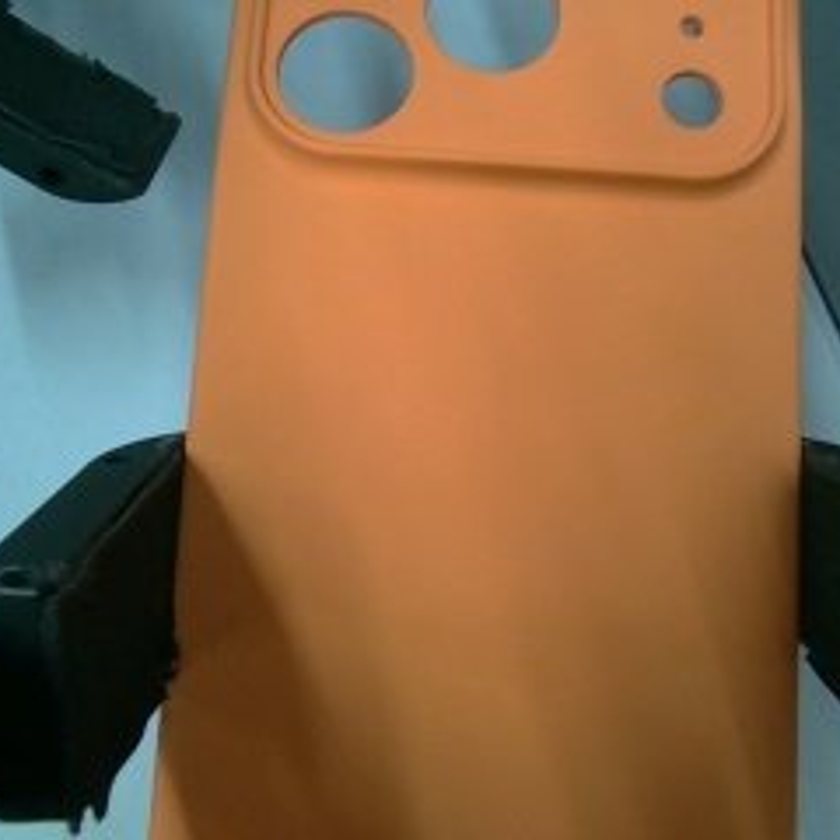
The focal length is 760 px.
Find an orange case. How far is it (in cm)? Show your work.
Position in the image: (488, 554)
Edge pixels: (195, 416), (797, 423)
Span in the image = √((797 − 195)² + (423 − 416)²) = 602 px
Actual span ≈ 6.5 cm
Distance = focal length × actual span / span in the image = 760 × 6.5 / 602 = 8.2 cm
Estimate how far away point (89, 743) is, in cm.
6.3
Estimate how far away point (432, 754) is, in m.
0.078
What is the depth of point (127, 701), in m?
0.071
